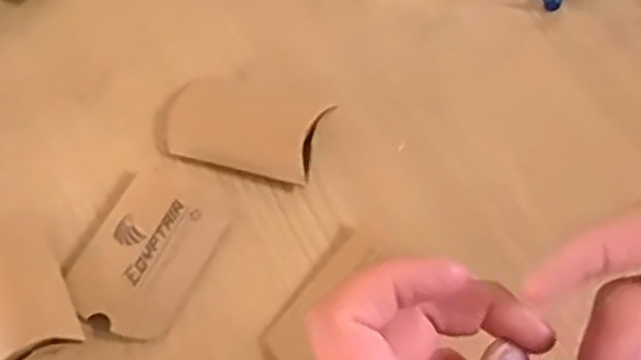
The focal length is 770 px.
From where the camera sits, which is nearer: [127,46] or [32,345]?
[32,345]

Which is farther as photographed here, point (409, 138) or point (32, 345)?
point (409, 138)

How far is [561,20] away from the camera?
0.48 m

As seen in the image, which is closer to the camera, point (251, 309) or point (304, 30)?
point (251, 309)

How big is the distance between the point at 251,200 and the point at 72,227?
0.307 ft

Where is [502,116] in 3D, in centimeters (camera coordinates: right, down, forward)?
(10.6, -3.7, 44.9)

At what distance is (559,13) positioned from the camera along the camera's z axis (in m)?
0.49

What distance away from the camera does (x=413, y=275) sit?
233 mm

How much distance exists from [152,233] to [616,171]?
0.26 meters

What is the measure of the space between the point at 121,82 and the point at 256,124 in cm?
9.0

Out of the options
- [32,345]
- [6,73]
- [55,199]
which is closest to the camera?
[32,345]

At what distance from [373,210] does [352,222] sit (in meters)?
0.01

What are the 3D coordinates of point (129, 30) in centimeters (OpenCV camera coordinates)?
(-11.9, -9.4, 48.4)

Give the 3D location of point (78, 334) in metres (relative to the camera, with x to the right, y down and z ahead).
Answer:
(-0.116, 0.074, 0.375)

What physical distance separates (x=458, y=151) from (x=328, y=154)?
0.07 m

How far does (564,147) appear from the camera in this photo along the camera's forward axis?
17.29 inches

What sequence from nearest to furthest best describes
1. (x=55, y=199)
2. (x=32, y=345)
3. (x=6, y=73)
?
(x=32, y=345), (x=55, y=199), (x=6, y=73)

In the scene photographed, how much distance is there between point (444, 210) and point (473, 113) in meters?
0.07

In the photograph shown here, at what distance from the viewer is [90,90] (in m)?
0.46

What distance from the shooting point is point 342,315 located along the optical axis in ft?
0.74

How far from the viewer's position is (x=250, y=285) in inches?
15.51

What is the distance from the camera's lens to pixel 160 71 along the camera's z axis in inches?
18.41

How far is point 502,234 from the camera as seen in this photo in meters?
0.41
